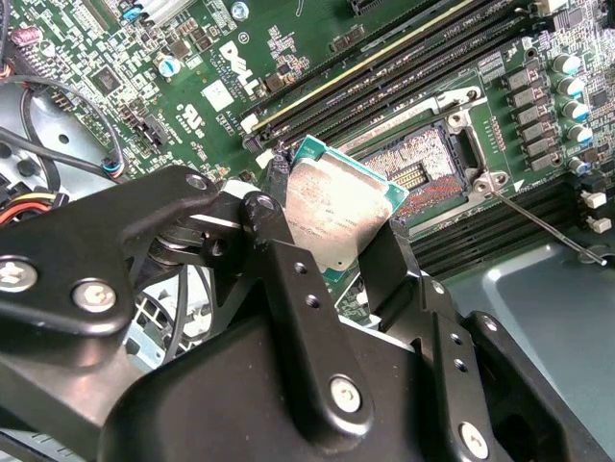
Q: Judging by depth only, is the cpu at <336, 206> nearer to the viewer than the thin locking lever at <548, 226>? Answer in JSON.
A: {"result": true}
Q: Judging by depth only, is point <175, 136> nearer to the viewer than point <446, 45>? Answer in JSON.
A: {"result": false}
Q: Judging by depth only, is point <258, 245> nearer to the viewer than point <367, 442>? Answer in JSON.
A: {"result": false}
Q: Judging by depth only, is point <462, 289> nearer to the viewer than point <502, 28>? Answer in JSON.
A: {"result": false}
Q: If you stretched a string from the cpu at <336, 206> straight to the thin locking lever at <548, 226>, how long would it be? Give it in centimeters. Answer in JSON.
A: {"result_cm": 17.0}
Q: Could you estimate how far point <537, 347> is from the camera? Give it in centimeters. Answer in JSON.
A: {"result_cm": 20.8}
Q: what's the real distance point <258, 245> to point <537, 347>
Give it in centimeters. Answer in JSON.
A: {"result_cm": 18.8}
